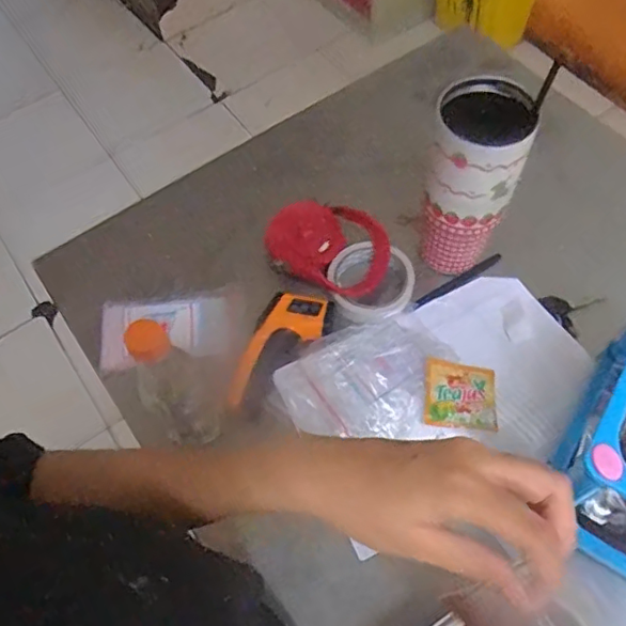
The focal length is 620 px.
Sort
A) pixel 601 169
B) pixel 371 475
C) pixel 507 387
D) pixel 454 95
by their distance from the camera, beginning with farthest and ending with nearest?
pixel 601 169, pixel 507 387, pixel 454 95, pixel 371 475

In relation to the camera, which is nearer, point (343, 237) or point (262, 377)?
point (262, 377)

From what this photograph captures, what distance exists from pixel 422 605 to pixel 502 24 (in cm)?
189.7

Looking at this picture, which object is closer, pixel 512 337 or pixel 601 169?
pixel 512 337

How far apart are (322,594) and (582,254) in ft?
2.420

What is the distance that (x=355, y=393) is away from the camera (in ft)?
2.105

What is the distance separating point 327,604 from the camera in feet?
1.824

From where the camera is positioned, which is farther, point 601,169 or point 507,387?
point 601,169

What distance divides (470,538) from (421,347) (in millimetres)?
383

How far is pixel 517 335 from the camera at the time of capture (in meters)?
0.670

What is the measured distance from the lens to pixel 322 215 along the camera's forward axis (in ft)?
2.360

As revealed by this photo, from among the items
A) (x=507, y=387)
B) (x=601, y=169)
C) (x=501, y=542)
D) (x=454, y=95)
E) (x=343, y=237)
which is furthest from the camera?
(x=601, y=169)

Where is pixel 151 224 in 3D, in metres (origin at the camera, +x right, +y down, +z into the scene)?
(-0.209, -0.114, 0.807)

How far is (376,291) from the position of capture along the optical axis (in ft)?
2.334

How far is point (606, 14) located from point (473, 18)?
0.434 metres

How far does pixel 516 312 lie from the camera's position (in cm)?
68.1

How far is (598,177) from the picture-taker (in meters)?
0.974

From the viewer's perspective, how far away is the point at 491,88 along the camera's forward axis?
569mm

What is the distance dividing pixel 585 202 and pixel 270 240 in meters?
0.567

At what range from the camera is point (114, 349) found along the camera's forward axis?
66.9cm

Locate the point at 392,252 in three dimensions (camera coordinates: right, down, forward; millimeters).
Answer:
(91, -69, 709)

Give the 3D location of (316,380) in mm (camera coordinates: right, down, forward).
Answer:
(4, 71, 648)

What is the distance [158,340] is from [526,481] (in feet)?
0.930
